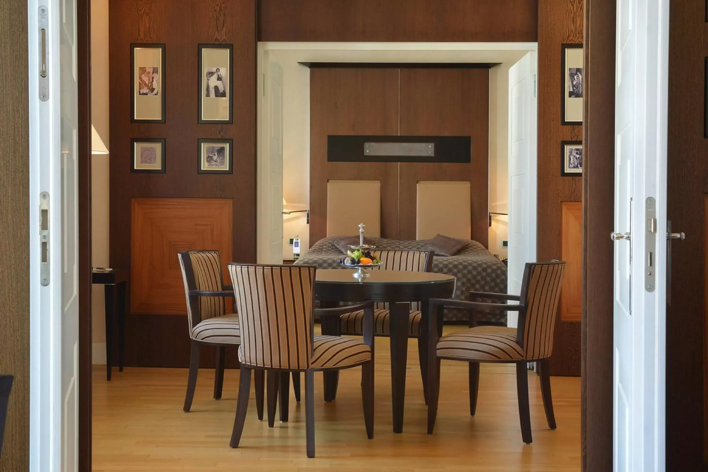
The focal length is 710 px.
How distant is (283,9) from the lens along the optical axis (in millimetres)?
5070

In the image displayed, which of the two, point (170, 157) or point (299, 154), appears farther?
point (299, 154)

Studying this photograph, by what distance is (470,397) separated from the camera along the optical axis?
12.9 ft

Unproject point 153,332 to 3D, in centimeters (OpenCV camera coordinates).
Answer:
(-146, 70, 517)

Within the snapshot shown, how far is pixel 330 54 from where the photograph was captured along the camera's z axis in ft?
22.4

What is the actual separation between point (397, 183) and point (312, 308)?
5.22m

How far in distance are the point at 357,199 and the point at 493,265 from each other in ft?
6.97

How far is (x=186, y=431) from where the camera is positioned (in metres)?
3.62

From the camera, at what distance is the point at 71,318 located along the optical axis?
213 centimetres

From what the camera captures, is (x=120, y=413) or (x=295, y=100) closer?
(x=120, y=413)

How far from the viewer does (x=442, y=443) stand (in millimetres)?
3453

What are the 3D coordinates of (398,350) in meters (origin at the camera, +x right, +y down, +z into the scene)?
(0.23, 0.58, 3.63)

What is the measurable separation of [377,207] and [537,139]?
3.32 metres

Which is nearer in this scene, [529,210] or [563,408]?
[563,408]

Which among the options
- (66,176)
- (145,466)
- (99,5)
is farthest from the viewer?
(99,5)

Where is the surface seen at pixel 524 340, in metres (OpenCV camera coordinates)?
(0.84, 0.51, 3.49)

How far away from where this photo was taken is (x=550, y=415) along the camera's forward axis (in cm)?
370

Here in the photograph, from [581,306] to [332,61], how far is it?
591 centimetres

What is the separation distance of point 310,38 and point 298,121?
10.6 feet

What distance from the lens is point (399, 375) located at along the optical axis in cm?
361

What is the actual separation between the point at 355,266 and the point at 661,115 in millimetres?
2513

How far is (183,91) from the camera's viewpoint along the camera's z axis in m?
5.06

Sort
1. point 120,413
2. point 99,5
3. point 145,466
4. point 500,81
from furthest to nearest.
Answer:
point 500,81, point 99,5, point 120,413, point 145,466
